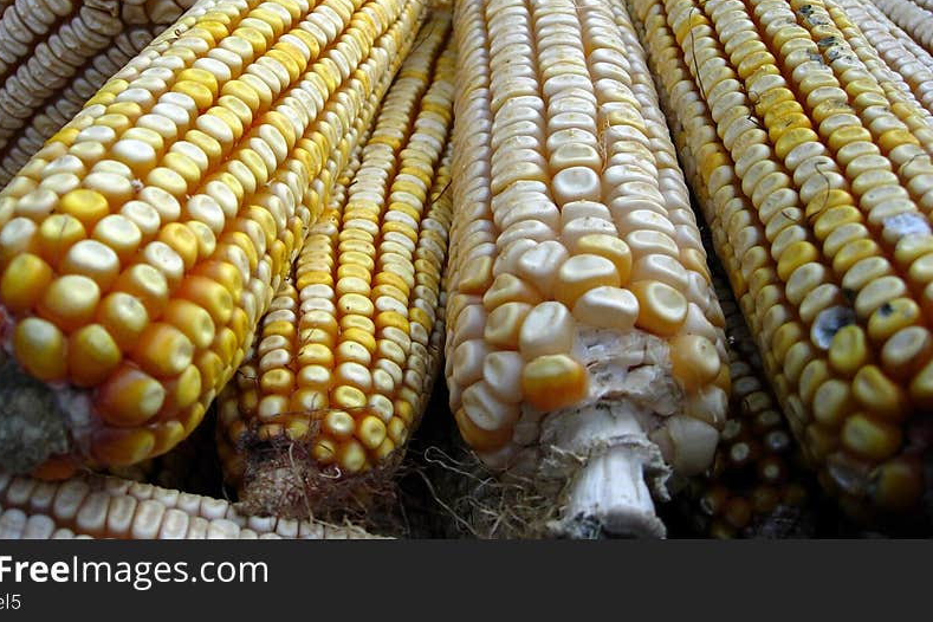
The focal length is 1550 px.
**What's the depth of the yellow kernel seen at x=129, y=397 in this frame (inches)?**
10.5

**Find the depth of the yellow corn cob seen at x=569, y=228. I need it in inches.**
11.6

